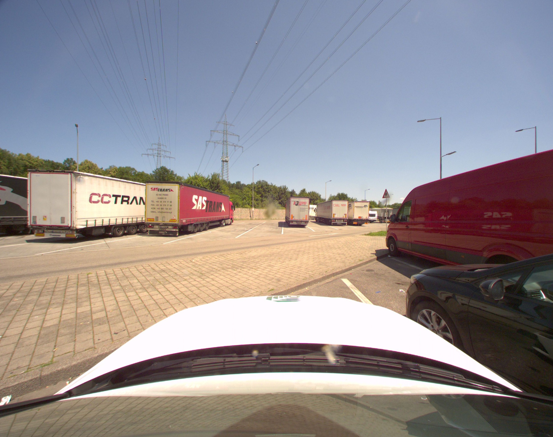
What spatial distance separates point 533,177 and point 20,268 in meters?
12.4

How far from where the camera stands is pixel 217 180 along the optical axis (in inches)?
1768

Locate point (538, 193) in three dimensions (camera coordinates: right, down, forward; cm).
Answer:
(401, -37, 322)

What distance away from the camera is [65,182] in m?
11.4

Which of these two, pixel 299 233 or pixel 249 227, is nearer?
pixel 299 233

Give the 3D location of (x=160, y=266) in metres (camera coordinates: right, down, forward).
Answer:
(-3.39, 1.36, 5.83)

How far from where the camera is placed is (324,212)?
3763cm

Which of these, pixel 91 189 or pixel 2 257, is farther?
pixel 91 189

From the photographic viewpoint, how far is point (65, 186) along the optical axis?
11.4 meters

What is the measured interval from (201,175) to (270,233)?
3200 centimetres

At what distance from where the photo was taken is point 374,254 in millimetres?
7922

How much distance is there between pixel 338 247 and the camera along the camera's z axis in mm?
9337

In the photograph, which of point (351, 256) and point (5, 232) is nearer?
point (351, 256)

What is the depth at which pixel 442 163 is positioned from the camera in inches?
894

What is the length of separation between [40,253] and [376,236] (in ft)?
58.8

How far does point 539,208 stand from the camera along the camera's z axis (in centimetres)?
318

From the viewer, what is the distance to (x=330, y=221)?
33152mm

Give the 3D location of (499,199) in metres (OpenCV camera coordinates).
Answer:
(4.03, -0.32, 3.81)

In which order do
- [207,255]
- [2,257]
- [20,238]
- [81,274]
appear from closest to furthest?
1. [81,274]
2. [207,255]
3. [2,257]
4. [20,238]

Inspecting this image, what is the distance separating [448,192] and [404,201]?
212cm

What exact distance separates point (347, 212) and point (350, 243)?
22.3 m

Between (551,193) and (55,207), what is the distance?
60.8 ft

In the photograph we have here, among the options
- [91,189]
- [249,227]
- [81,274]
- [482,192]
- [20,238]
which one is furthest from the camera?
[249,227]
